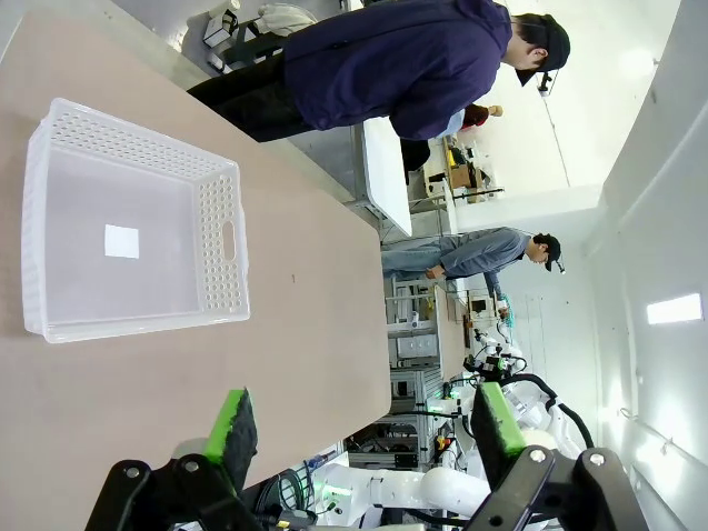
est. distance the basket at pixel [221, 244] to the point at [159, 58] (inches)	60.3
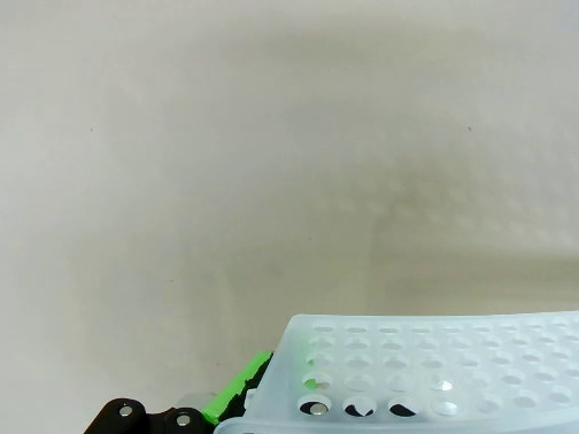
est. distance the lattice wall at pixel [472, 359] to the point at [15, 23] (inches)	11.1
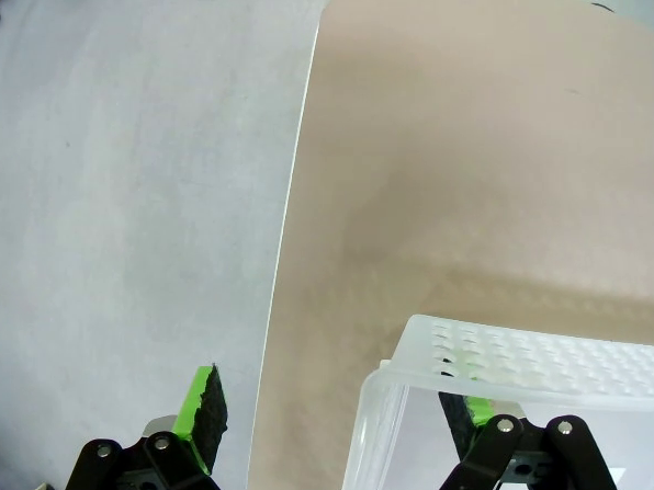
est. distance the basket at pixel [538, 359] to the point at [43, 175] (inches)	71.9
